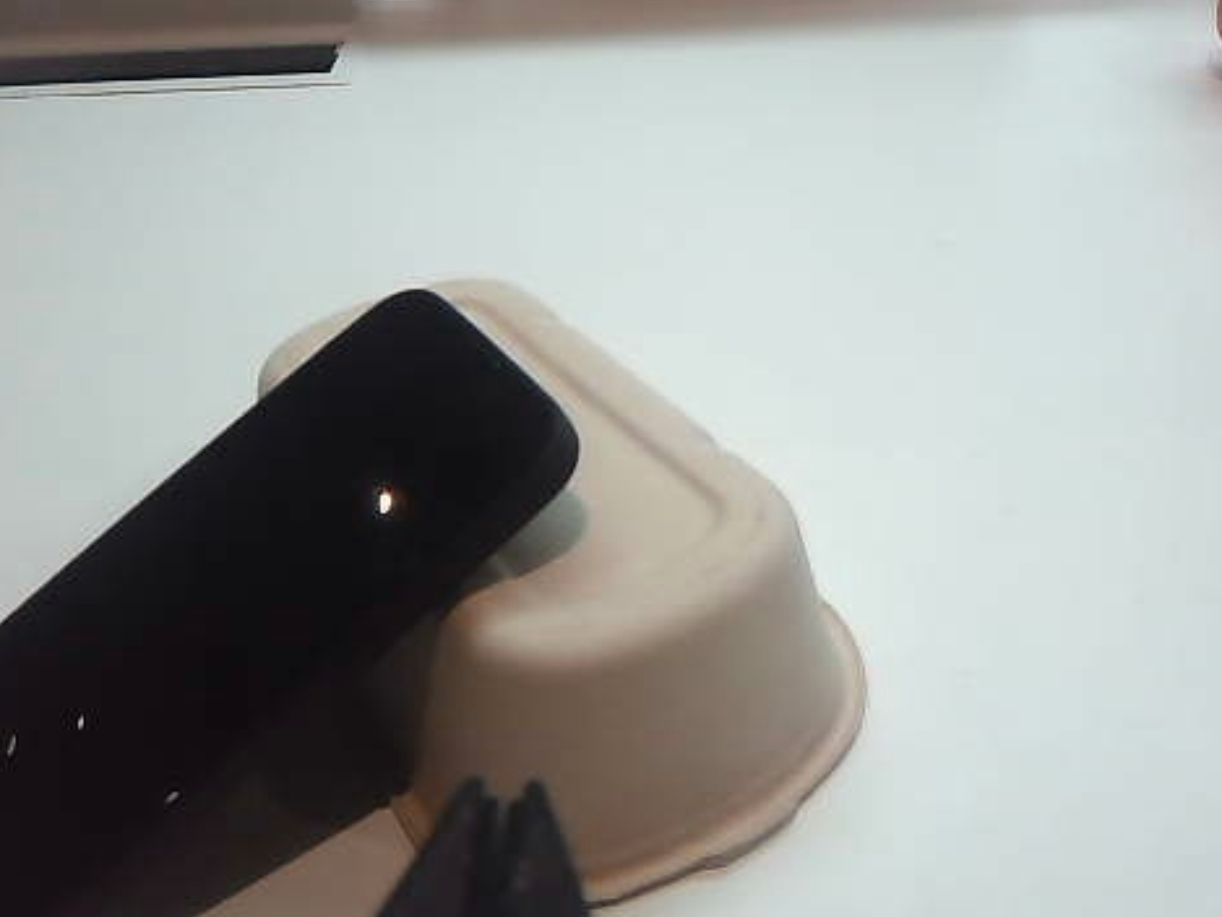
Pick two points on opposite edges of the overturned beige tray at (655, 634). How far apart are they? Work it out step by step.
True size ~ 11.3 cm
Edges: (622, 899), (655, 392)
Size in pixels = sqrt((655 - 622)**2 + (899 - 392)**2) = 508 px
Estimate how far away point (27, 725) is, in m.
0.234
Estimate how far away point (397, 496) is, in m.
0.243
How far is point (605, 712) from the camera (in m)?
0.227
